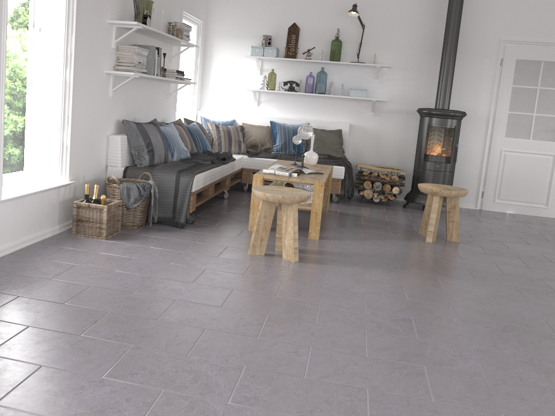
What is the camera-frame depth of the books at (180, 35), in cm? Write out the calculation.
Edges: (172, 34), (189, 39)
Real size across the line of sight ≈ 19.1 cm
Apparent size = √((189 − 172)² + (39 − 34)²) = 18 px
Focal length ≈ 560 px
Depth = focal length × real size ÷ apparent size = 560 × 19.1 ÷ 18 = 594.2 cm
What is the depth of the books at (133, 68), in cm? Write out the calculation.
Edges: (115, 67), (146, 68)
Real size across the line of sight ≈ 28.0 cm
Apparent size = √((146 − 115)² + (68 − 67)²) = 31 px
Depth = focal length × real size ÷ apparent size = 560 × 28.0 ÷ 31 = 505.8 cm
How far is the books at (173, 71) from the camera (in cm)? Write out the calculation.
Edges: (163, 70), (184, 73)
Real size across the line of sight ≈ 23.1 cm
Apparent size = √((184 − 163)² + (73 − 70)²) = 21 px
Depth = focal length × real size ÷ apparent size = 560 × 23.1 ÷ 21 = 616.0 cm
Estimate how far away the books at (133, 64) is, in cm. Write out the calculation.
Edges: (116, 64), (146, 65)
Real size across the line of sight ≈ 27.0 cm
Apparent size = √((146 − 116)² + (65 − 64)²) = 30 px
Depth = focal length × real size ÷ apparent size = 560 × 27.0 ÷ 30 = 504.0 cm
